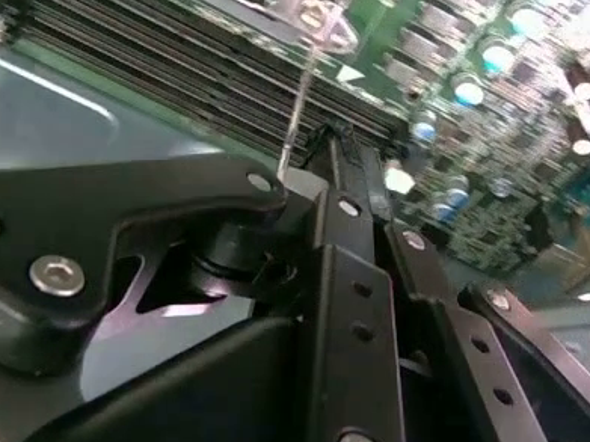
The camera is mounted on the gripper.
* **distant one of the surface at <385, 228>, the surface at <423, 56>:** The surface at <423, 56>.
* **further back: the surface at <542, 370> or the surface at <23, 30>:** The surface at <23, 30>.
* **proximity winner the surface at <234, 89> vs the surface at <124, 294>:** The surface at <124, 294>.
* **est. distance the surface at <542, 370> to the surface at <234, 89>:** 146 millimeters.
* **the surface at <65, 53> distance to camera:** 214 millimeters.
